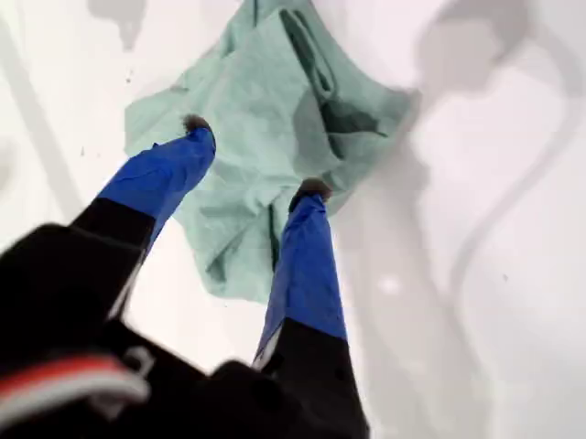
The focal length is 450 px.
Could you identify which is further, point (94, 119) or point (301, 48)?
point (94, 119)

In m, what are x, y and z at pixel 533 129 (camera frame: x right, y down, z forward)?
(0.128, -0.048, 0.238)

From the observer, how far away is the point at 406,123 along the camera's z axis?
263mm

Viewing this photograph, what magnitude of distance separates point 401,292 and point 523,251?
0.238 feet

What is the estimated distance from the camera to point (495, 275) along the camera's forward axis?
10.19 inches

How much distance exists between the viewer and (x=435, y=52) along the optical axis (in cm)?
24.9

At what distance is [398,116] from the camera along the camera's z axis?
257 mm

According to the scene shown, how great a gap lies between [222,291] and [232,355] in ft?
0.17

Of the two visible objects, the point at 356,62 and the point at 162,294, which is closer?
the point at 356,62

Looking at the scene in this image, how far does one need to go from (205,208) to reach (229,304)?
0.08 m

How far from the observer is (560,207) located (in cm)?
24.0

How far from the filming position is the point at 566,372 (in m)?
0.25

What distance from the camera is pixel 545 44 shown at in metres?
0.23

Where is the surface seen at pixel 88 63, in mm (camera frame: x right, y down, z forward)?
(-158, -123, 356)

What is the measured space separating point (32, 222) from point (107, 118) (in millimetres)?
143

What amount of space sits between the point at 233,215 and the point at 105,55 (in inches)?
6.47

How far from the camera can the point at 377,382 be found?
29.9cm

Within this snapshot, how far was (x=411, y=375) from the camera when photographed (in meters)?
0.29

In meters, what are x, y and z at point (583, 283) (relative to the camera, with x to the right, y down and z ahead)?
(0.157, 0.034, 0.242)

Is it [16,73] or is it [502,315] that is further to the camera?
[16,73]

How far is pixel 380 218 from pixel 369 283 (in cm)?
4.3
